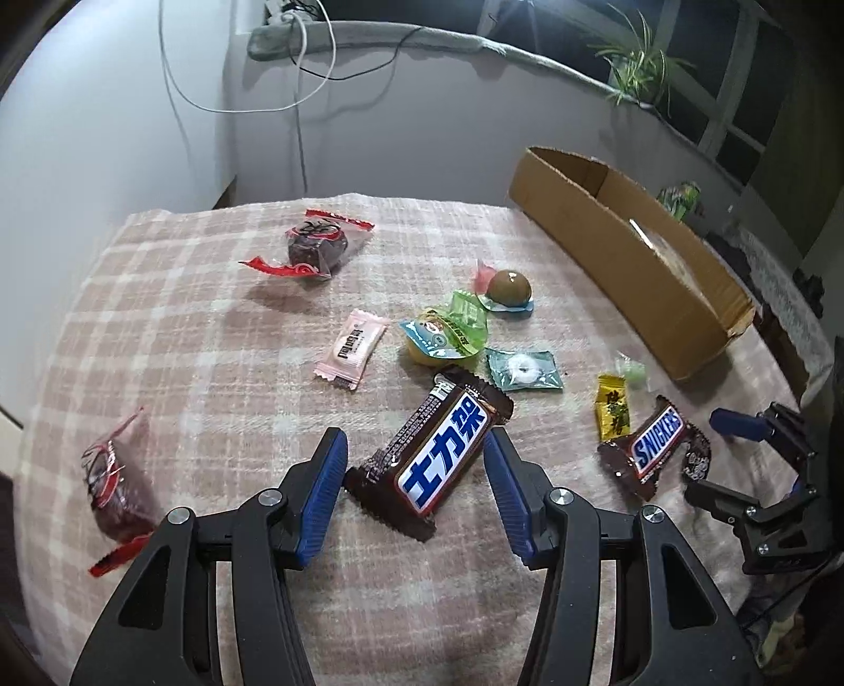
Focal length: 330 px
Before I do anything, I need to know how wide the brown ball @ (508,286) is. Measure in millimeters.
About 28 millimeters, judging by the image.
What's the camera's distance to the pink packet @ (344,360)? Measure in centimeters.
Looks like 15.4 centimeters.
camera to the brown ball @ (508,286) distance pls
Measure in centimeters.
Approximately 19.2 centimeters.
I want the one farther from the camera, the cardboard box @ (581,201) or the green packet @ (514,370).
I'd go with the cardboard box.
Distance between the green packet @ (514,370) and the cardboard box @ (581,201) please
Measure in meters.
~0.159 meters
